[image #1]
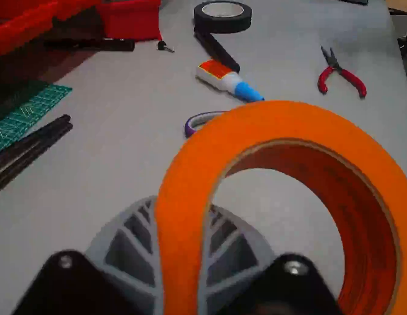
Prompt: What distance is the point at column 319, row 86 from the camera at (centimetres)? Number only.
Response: 39.4

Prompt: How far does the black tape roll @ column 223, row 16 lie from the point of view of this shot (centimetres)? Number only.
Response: 54.7

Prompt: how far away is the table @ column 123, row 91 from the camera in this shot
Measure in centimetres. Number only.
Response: 38.8

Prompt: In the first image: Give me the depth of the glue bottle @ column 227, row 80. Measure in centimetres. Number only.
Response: 37.5

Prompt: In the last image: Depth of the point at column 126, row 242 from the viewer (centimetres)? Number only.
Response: 9.3

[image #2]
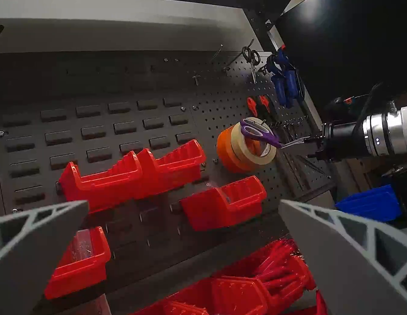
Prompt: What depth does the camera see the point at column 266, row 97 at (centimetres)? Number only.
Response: 90.3

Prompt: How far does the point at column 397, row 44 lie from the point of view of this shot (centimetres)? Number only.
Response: 69.6

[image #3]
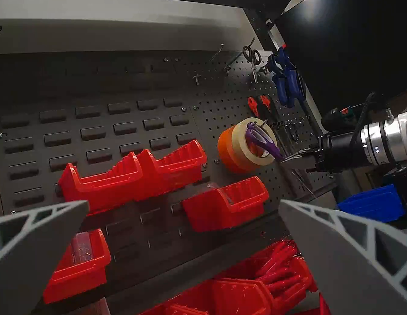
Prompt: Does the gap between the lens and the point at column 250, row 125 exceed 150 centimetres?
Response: No

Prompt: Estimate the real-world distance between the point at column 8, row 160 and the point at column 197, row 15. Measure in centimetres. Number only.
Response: 86.4

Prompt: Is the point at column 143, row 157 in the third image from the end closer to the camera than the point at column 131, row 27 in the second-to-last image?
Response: Yes

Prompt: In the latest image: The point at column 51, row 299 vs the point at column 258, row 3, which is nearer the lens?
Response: point at column 51, row 299

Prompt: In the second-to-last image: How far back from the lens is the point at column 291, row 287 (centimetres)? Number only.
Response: 52.0

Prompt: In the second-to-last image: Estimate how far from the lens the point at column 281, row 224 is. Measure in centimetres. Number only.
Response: 80.4

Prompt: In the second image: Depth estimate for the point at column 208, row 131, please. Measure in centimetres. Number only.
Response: 77.6

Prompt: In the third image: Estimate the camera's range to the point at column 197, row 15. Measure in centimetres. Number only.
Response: 107.0

